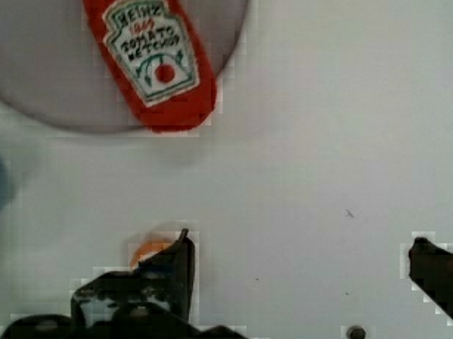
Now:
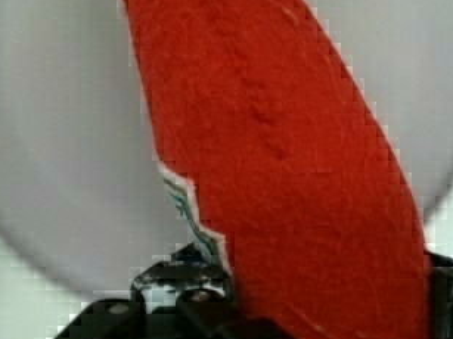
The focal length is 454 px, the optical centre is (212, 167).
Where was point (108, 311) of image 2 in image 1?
on the gripper
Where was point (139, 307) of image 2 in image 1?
on the gripper
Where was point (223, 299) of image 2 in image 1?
on the gripper
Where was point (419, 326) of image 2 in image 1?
moved
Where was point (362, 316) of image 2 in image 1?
out of view
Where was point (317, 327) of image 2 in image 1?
out of view
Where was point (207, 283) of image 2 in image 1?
on the gripper
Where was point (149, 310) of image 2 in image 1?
on the gripper
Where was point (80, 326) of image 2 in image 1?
on the gripper
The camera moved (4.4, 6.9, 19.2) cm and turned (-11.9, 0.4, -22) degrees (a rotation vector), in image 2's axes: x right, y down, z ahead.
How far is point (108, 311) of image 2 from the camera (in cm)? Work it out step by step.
In image 1: it moves with the camera, so can't triangulate
Depth ≈ 9.9 cm
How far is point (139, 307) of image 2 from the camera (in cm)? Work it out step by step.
In image 1: it moves with the camera, so can't triangulate
Depth ≈ 10.5 cm
